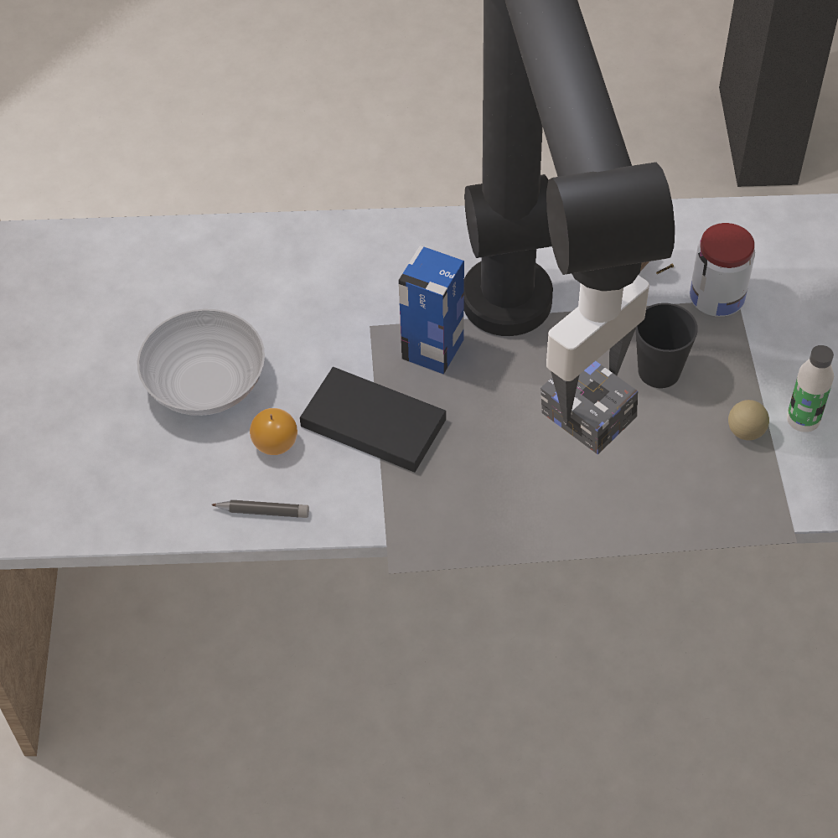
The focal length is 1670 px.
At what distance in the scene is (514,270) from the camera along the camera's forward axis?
239.8 cm

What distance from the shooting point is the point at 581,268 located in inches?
68.51

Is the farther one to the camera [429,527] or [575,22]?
[429,527]

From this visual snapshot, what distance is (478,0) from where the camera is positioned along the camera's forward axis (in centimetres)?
383.1

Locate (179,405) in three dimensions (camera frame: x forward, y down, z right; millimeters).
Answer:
(2406, -20, -344)

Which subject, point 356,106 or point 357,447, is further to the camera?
point 356,106

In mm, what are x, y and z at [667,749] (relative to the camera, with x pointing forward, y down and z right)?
(2762, 545, 410)

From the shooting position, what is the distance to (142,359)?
2402mm

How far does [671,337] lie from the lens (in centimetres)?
242.0

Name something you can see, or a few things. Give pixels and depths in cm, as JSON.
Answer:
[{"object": "bottle", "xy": [811, 390], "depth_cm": 229.5}]

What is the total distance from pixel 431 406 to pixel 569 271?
66.9cm

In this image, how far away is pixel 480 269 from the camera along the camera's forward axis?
2.511 meters

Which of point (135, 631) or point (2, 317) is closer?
point (2, 317)

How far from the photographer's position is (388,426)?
236.2 cm

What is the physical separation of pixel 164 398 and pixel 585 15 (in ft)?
5.938

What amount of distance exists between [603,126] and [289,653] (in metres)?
1.377

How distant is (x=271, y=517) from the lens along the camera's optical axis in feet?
7.569

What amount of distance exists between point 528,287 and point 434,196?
1076mm
